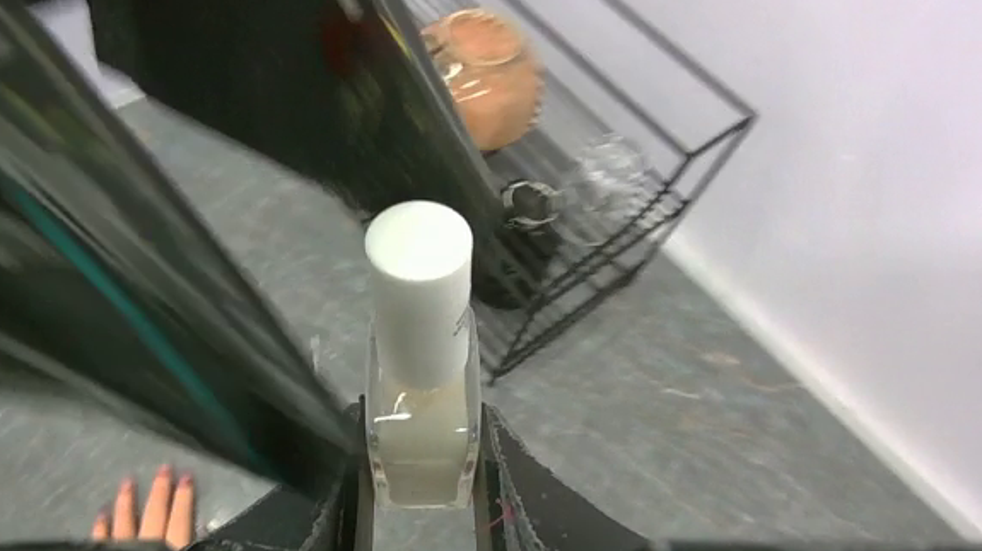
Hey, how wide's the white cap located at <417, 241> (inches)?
0.6
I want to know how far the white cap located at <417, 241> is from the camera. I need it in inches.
3.9
